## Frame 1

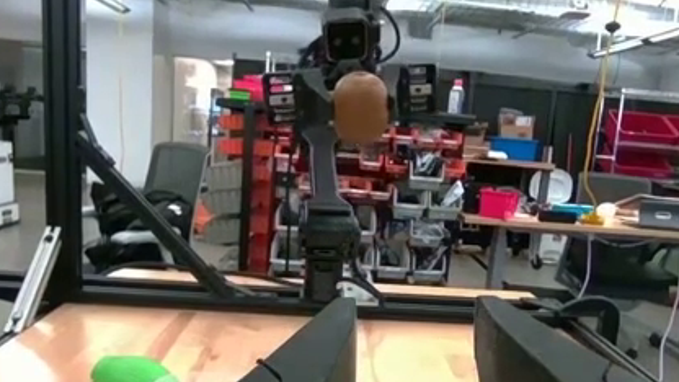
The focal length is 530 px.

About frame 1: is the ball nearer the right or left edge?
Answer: Left.
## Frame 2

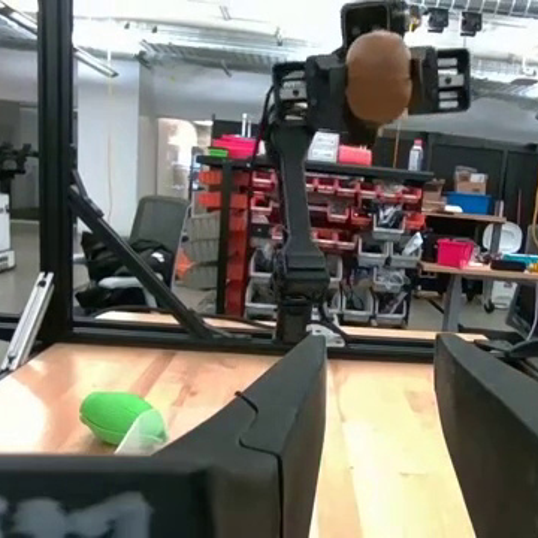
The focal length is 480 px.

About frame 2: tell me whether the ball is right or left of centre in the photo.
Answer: Right.
